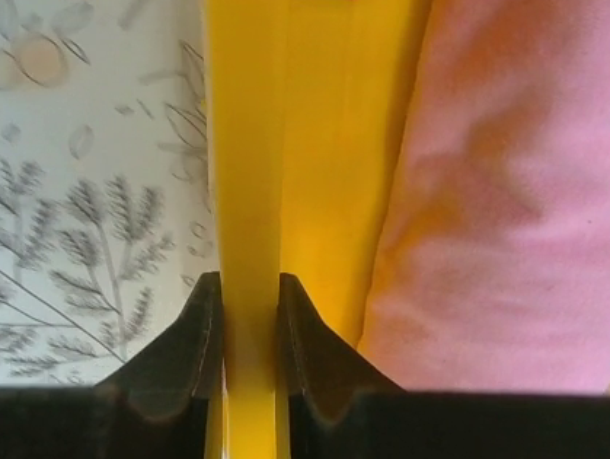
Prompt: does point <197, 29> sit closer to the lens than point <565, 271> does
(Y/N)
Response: Y

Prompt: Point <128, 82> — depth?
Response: about 14.3 centimeters

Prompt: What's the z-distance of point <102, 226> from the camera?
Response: about 16.8 centimeters

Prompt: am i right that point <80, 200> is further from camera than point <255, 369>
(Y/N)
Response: Y

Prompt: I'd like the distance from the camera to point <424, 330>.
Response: about 18.6 centimeters

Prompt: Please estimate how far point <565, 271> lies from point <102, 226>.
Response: about 13.5 centimeters

